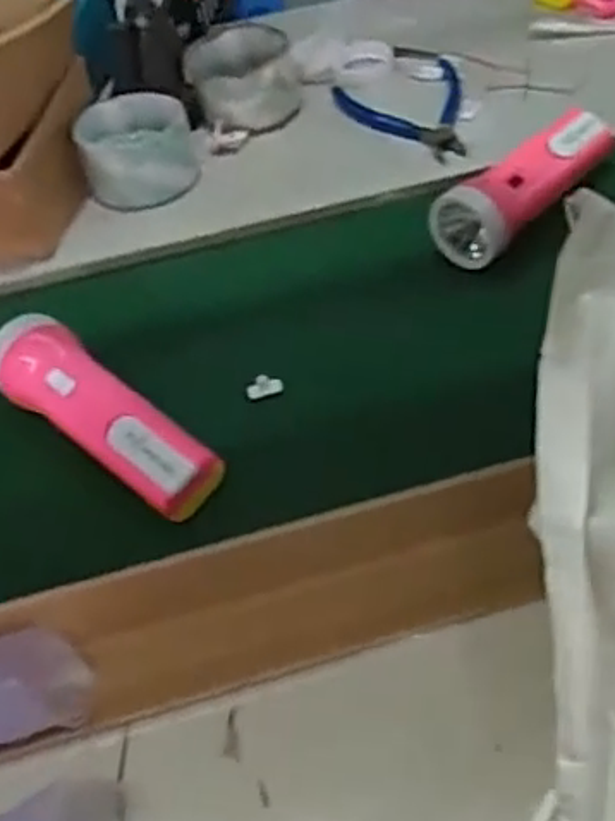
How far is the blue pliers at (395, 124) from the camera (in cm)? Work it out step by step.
Edge pixels: (332, 97), (462, 97)
True size across the line of sight: about 10.5 cm
Size in the image = 462 - 332 = 130 px
Focal length: about 1010 px
Distance from the camera = focal length * true size / size in the image = 1010 * 10.5 / 130 = 81.6 cm
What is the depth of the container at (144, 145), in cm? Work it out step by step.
Edge pixels: (77, 151), (199, 151)
True size across the line of sight: about 9.1 cm
Size in the image = 199 - 77 = 122 px
Distance from the camera = focal length * true size / size in the image = 1010 * 9.1 / 122 = 75.3 cm
